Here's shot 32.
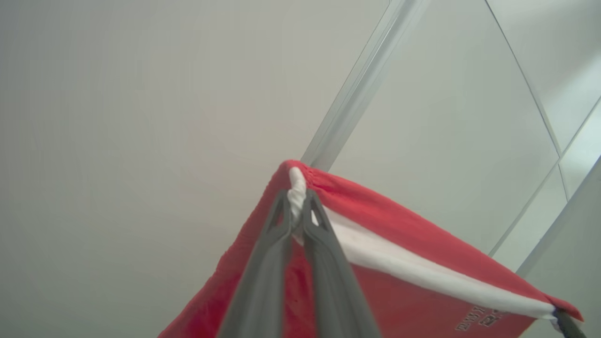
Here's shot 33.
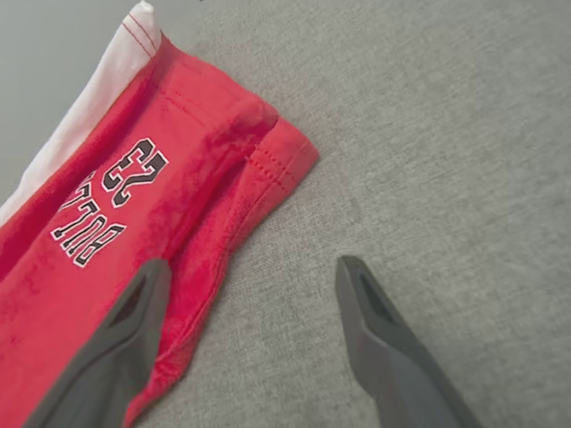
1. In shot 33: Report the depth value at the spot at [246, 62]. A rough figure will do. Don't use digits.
twenty centimetres
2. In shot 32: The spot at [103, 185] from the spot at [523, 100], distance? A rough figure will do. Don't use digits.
one hundred five centimetres
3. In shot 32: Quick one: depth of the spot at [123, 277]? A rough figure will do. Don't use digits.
thirty-nine centimetres
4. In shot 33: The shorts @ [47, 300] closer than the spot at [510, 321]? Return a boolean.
false
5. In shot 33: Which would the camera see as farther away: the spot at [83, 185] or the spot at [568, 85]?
the spot at [83, 185]
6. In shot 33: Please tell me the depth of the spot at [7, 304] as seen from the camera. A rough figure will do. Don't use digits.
sixteen centimetres
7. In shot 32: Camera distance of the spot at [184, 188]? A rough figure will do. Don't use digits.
thirty-seven centimetres
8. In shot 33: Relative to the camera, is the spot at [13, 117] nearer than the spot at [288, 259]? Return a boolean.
false
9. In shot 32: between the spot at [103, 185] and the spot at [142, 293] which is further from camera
the spot at [142, 293]
